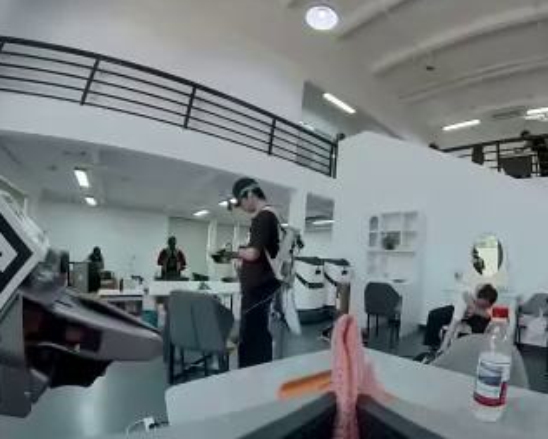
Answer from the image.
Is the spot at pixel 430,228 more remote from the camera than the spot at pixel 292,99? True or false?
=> False
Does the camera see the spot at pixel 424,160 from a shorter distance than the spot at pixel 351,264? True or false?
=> True
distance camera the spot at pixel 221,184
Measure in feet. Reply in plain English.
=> The spot at pixel 221,184 lies at roughly 16.5ft from the camera.
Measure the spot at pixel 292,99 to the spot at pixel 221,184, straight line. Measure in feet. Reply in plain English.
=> The spot at pixel 292,99 and the spot at pixel 221,184 sit about 7.5ft from each other.
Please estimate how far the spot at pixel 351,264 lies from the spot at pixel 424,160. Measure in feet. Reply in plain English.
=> Taking depth into account, the spot at pixel 351,264 and the spot at pixel 424,160 are 7.2ft apart.
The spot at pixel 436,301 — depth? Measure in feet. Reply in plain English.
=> In this image, the depth of the spot at pixel 436,301 is roughly 10.4ft.
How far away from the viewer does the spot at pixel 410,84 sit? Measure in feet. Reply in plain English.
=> The photo places the spot at pixel 410,84 at a depth of 21.3ft.
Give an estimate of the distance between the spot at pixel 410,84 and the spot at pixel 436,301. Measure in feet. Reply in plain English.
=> The vector from the spot at pixel 410,84 to the spot at pixel 436,301 has a length of 20.6ft.
